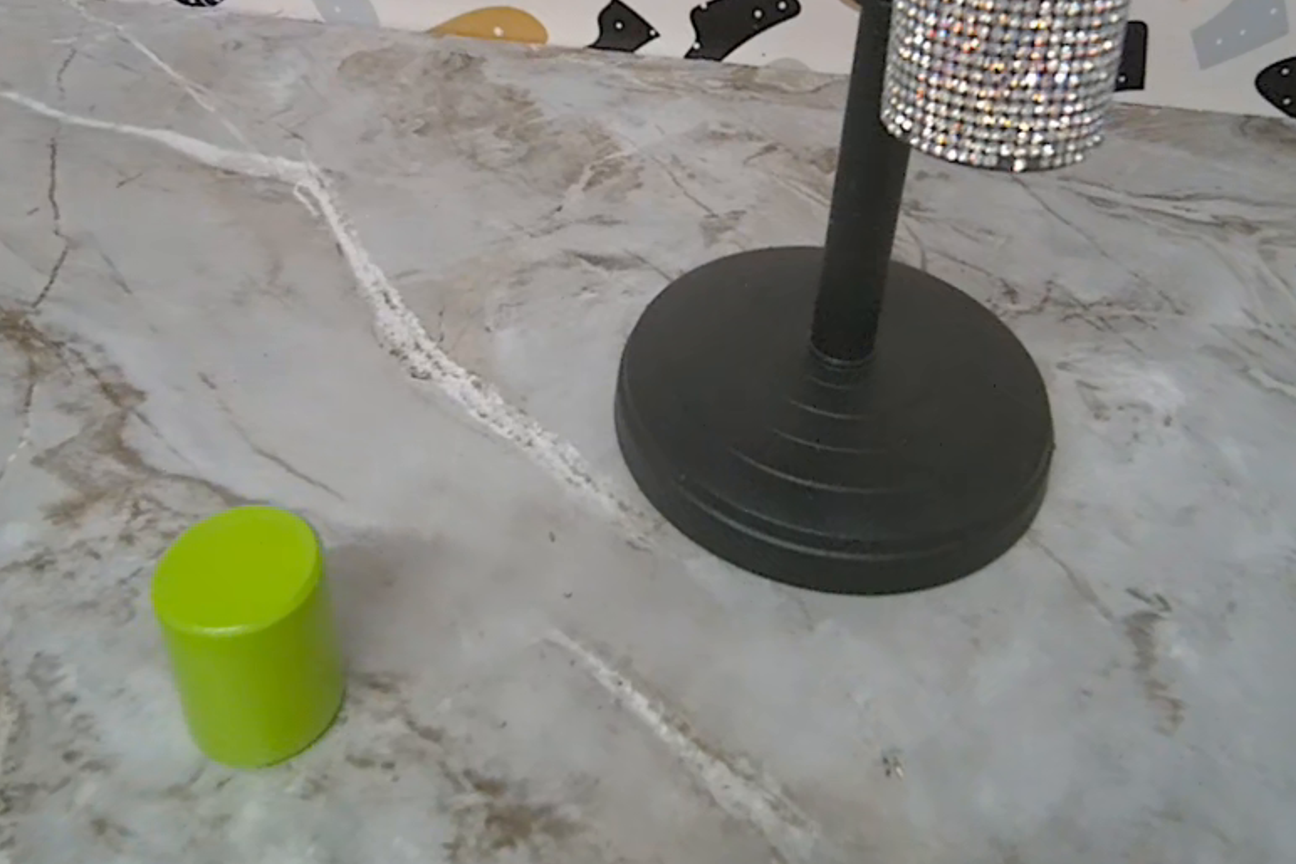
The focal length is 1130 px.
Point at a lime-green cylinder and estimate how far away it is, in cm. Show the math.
Location: (239, 581)
Endpoints: (225, 512), (267, 763)
Apparent size = √((267 - 225)² + (763 - 512)²) = 254 px
Actual size ≈ 4.5 cm
Distance from the camera = focal length × actual size / apparent size = 1130 × 4.5 / 254 = 20.0 cm
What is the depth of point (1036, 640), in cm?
25.2
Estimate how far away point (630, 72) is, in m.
0.452
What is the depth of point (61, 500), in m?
0.263
